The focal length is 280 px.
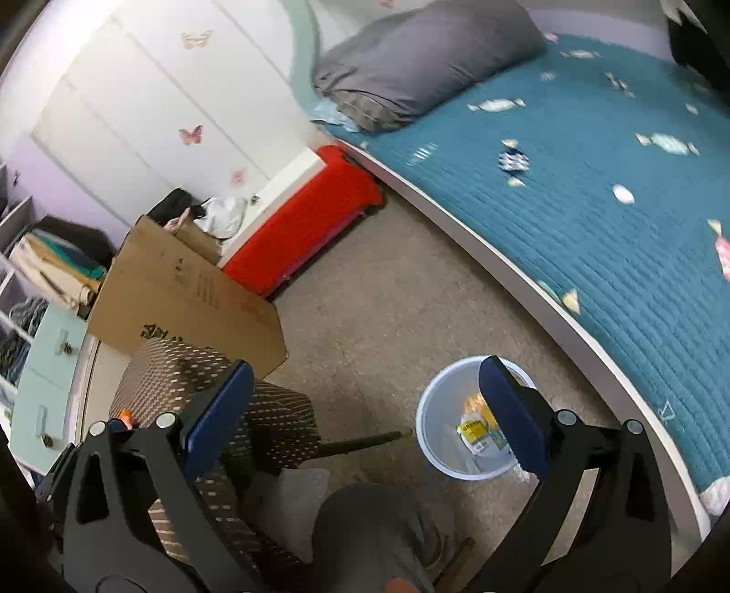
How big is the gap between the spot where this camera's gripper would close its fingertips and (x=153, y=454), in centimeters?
10.0

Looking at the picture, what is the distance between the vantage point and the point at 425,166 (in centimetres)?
64.7

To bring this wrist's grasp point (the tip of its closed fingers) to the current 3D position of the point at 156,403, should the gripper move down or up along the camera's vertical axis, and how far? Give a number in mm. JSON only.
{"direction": "down", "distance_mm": 105}

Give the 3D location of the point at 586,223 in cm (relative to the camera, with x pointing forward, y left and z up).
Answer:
(34.5, -35.5, 9.4)

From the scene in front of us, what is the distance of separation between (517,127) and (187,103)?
4.568ft

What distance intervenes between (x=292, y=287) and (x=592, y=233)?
1.336 metres

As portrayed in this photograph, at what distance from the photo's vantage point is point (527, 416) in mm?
69

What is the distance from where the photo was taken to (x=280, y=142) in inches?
50.65

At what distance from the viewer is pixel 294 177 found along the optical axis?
1179 millimetres

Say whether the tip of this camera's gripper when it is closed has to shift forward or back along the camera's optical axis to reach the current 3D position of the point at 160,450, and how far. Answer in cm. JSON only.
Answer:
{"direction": "back", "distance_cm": 8.1}

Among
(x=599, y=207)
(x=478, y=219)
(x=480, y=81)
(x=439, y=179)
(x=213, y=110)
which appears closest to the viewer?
(x=599, y=207)

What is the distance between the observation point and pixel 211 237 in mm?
1202

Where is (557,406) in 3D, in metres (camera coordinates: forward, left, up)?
(0.560, -0.501, -0.328)

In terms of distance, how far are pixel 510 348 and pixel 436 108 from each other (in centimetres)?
78.1

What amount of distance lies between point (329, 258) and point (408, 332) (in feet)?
2.043

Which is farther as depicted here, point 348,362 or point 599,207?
point 348,362

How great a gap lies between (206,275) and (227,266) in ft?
0.542

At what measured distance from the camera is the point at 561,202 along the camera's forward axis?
39.1 cm

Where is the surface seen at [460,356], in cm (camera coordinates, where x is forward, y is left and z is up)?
(79.9, -28.3, -22.6)

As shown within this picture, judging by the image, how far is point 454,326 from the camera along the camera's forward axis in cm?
86.0

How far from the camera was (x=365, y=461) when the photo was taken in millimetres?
765

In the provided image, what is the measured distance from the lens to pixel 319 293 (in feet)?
4.249

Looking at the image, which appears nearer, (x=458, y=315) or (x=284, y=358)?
(x=458, y=315)

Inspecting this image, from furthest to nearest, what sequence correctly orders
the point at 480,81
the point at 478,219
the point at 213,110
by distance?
the point at 213,110 → the point at 480,81 → the point at 478,219

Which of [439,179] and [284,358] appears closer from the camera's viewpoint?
[439,179]

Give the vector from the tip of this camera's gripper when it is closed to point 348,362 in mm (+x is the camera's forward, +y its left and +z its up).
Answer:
(881, 67, -264)

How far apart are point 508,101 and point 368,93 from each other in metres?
0.426
